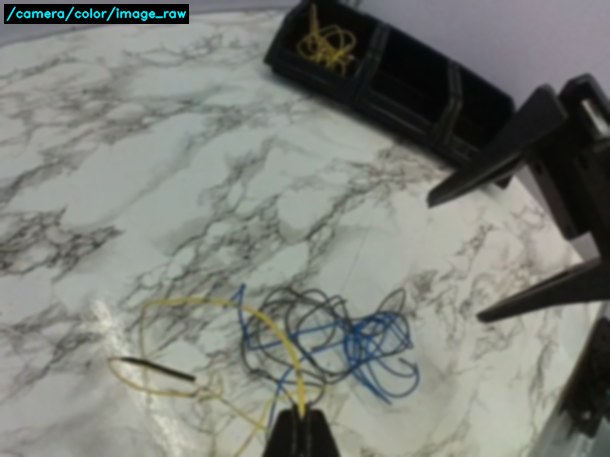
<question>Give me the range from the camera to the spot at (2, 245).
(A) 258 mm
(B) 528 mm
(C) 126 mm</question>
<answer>A</answer>
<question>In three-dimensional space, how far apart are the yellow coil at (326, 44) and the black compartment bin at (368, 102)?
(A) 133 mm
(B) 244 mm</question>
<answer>A</answer>
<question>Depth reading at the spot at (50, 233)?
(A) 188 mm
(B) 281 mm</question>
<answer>B</answer>
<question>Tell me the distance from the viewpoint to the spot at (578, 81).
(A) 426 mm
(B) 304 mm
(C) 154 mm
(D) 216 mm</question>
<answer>C</answer>
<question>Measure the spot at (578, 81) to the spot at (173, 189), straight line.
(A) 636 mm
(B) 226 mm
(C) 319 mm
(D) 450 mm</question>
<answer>C</answer>
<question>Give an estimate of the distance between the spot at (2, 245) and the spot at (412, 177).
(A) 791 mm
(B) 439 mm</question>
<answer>B</answer>
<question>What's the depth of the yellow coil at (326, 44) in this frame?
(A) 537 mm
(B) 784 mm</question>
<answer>A</answer>
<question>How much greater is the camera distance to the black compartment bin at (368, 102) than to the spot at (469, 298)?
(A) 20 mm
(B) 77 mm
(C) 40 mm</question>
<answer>B</answer>
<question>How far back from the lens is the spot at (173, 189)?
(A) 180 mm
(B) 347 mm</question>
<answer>B</answer>
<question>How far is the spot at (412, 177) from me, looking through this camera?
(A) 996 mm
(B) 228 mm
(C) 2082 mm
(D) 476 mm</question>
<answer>D</answer>
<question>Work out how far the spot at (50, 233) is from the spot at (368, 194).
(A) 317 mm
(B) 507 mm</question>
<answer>A</answer>
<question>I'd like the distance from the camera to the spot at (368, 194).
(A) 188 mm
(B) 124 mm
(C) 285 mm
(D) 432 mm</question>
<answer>D</answer>
